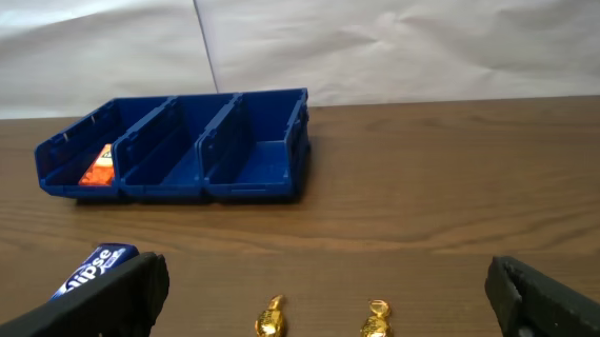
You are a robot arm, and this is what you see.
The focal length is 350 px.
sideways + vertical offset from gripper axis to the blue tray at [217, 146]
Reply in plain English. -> The alignment correction needed for the blue tray at [217, 146] in the gripper frame is 13.6 centimeters to the left and 11.0 centimeters down.
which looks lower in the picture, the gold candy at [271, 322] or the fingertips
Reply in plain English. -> In the picture, the gold candy at [271, 322] appears lower than the fingertips.
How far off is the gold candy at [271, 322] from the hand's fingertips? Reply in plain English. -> The fingertips are 18.7 centimeters from the gold candy at [271, 322].
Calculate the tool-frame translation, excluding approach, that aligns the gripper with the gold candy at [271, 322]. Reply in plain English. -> In the tool frame, pointing the fingers straight at the gold candy at [271, 322] calls for a shift of 4.6 centimeters to the left and 15.8 centimeters down.
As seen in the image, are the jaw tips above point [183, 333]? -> Yes.
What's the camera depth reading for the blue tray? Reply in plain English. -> The blue tray sits about 39.6 centimeters away.
